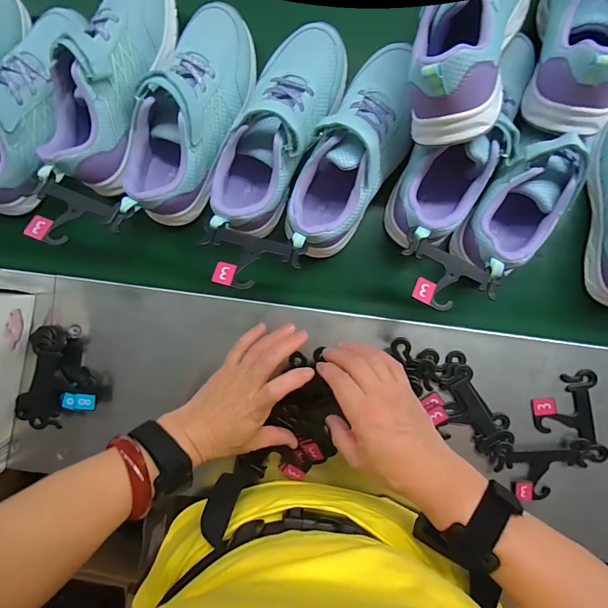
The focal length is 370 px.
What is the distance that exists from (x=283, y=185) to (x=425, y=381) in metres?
0.259

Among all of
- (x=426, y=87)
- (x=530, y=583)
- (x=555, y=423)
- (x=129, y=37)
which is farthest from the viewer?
(x=555, y=423)

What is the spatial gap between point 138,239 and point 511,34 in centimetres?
45.9

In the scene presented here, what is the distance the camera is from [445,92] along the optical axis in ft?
0.997

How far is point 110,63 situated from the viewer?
36.9cm

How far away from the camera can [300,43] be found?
392 millimetres

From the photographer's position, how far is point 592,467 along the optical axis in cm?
41.5

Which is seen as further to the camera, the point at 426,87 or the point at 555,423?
the point at 555,423

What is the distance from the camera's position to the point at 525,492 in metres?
0.417

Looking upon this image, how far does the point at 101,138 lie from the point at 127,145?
0.029 metres

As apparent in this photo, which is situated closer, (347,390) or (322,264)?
(347,390)

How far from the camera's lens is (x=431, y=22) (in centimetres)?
33.2

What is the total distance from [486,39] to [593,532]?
0.500 m

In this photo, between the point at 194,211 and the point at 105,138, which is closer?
the point at 105,138

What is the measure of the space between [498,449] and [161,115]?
522 millimetres

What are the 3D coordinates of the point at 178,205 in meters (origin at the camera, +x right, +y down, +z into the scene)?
(-0.138, -0.108, 0.411)

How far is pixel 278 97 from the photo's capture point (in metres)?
0.381

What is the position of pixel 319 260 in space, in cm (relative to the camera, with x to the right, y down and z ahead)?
(1.8, -5.3, 45.0)

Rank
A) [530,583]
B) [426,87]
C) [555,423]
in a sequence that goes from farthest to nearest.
[555,423] > [426,87] > [530,583]

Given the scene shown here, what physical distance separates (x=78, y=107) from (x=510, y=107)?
0.455m

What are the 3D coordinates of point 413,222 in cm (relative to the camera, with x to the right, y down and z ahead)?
(11.1, -8.2, 37.8)

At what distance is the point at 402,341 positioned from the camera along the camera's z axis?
1.330 ft

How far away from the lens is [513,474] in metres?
0.424
